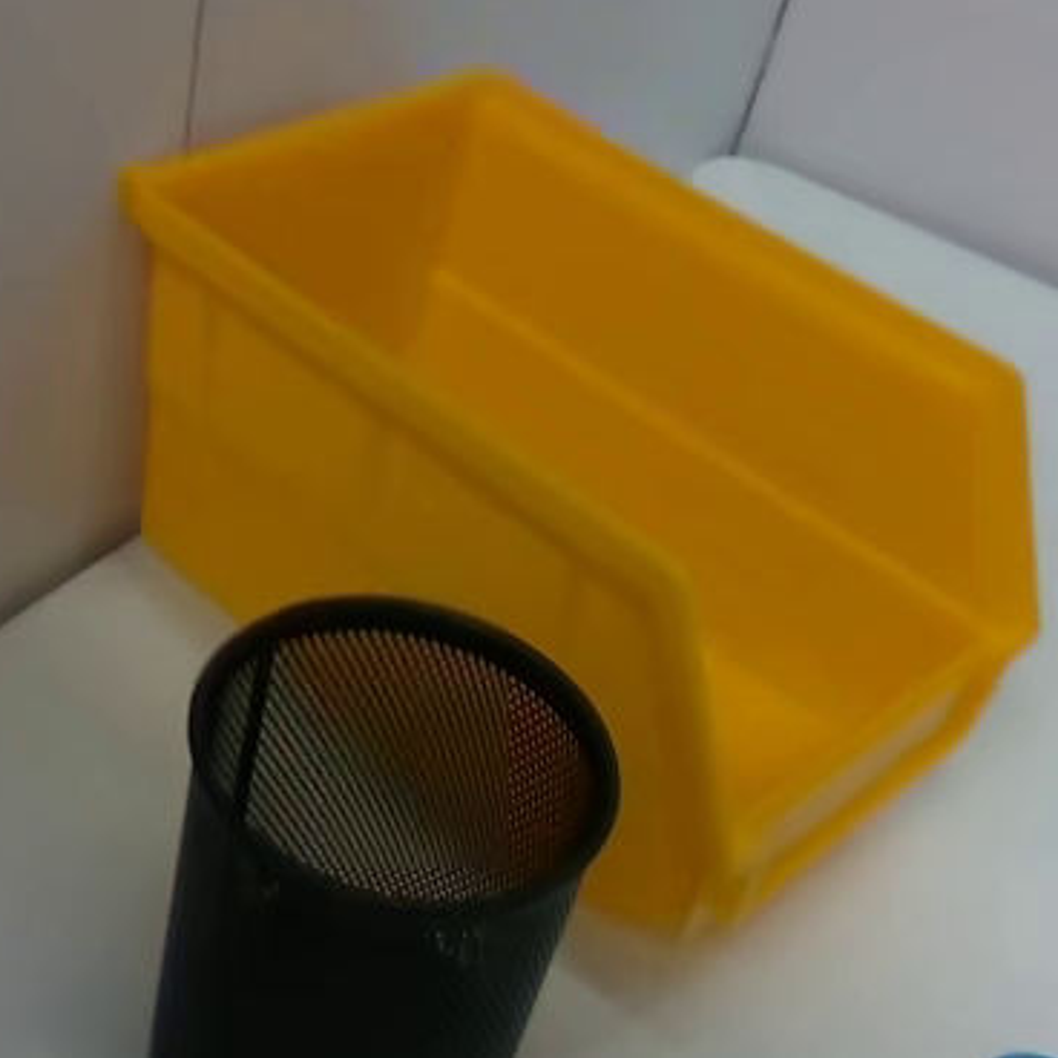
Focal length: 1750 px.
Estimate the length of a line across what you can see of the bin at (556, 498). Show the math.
Physical span ~ 25.1 cm
Edge pixels: (204, 149), (945, 755)
Span in the image = sqrt((945 - 204)**2 + (755 - 149)**2) = 957 px
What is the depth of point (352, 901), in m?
0.304
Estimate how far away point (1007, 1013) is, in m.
0.445
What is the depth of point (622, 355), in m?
0.510
